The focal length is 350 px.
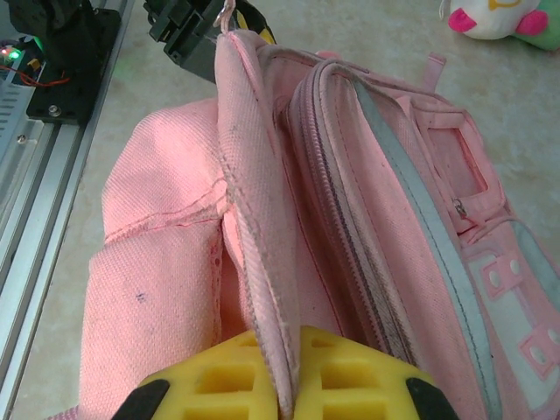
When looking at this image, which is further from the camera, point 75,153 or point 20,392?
point 75,153

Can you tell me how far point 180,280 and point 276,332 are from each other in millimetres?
35

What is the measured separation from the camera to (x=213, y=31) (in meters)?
0.257

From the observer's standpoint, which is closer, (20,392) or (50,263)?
(20,392)

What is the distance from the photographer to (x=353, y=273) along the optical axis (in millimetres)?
122

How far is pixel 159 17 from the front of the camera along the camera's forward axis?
267mm

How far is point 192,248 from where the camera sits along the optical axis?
0.307ft

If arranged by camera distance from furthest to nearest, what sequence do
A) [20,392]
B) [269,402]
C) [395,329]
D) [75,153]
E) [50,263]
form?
[75,153]
[50,263]
[20,392]
[395,329]
[269,402]

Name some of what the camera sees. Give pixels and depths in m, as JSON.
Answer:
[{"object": "bag", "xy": [175, 263], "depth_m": 0.091}]

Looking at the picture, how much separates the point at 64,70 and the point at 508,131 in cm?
59.2

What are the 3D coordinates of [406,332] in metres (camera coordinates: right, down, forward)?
(0.044, 0.041, 0.118)

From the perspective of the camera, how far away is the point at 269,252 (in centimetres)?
7.3

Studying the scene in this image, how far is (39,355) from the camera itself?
314mm

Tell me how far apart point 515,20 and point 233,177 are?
604mm

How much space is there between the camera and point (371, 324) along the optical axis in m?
0.120

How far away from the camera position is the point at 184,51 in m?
0.272

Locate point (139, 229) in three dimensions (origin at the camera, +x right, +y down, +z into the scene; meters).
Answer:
(-0.041, 0.005, 0.101)

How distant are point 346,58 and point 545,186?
31.8 centimetres
